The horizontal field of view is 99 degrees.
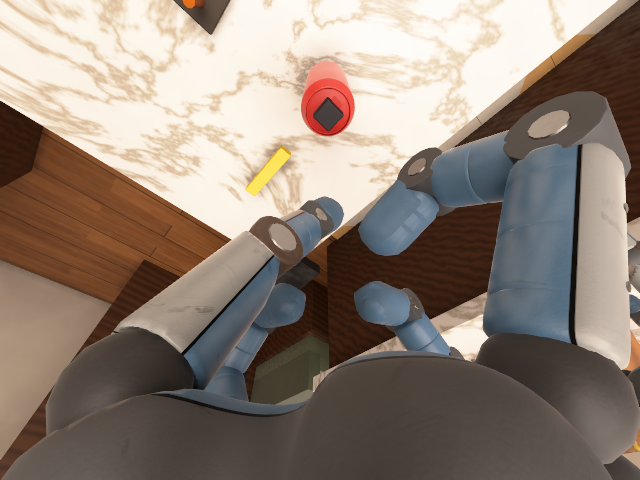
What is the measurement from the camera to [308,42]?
41.9cm

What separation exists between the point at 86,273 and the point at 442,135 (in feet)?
8.177

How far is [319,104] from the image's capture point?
320mm

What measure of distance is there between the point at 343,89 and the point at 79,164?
1.766 m

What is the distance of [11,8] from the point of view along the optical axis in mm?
395

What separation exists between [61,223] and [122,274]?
1.619 ft

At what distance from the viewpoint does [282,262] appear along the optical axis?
96 mm

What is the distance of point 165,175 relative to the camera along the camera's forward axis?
0.561 meters

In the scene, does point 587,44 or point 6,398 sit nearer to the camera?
point 587,44

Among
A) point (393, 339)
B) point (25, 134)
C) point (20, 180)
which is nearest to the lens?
point (393, 339)

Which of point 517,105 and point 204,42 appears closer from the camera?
point 204,42

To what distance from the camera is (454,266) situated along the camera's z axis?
100.9cm

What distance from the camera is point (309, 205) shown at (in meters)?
0.137

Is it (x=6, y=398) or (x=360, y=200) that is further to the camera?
(x=6, y=398)

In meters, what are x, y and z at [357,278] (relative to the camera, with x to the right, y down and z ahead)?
(0.191, 0.196, 1.403)

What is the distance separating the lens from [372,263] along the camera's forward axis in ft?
4.517

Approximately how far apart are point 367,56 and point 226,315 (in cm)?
48.4

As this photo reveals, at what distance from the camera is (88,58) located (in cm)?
43.3

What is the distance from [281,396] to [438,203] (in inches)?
71.83

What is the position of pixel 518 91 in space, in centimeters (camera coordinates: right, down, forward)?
(88.3, -66.1, 122.6)

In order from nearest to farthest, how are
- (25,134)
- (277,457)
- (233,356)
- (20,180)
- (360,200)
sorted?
1. (277,457)
2. (233,356)
3. (360,200)
4. (25,134)
5. (20,180)

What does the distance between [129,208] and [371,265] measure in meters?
1.461

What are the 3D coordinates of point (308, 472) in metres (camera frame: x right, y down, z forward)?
(-0.001, 0.024, 0.028)
